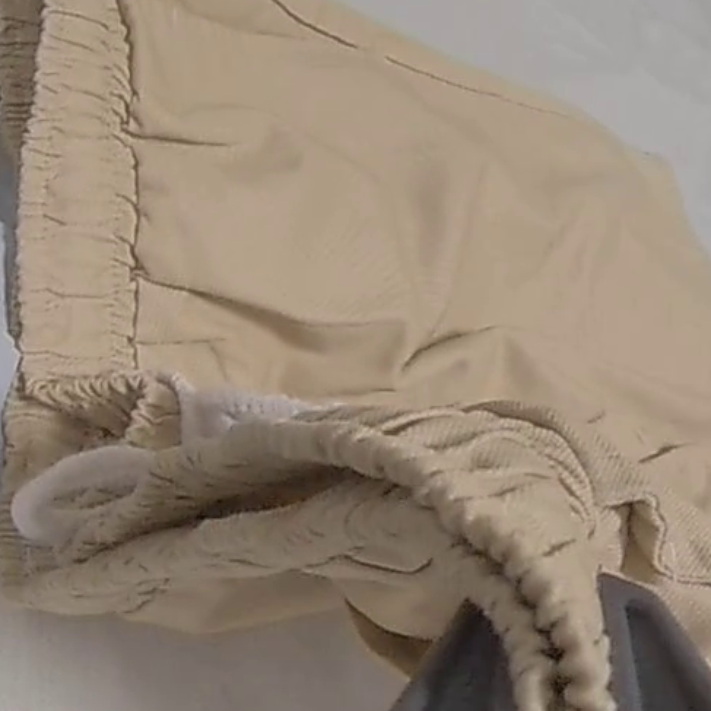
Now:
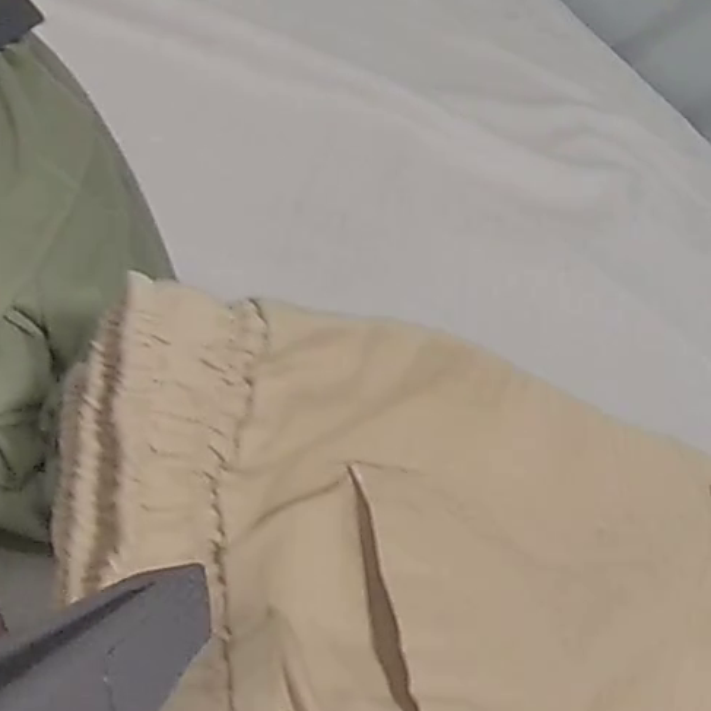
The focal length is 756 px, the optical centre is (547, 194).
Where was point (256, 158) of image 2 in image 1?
out of view
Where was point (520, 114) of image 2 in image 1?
out of view
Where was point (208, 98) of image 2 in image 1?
out of view
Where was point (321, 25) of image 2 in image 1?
out of view
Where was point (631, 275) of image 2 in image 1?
out of view
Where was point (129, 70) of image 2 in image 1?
out of view
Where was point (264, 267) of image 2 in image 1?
out of view
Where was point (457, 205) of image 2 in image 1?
out of view
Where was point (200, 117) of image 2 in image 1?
out of view
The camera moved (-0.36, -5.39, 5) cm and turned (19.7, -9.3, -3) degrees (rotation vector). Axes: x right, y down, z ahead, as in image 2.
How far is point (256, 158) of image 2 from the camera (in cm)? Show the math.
Same point in image 1: out of view, so can't triangulate
Estimated depth ≈ 31.9 cm
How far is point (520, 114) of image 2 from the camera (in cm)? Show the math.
Same point in image 1: out of view, so can't triangulate
Estimated depth ≈ 61.6 cm
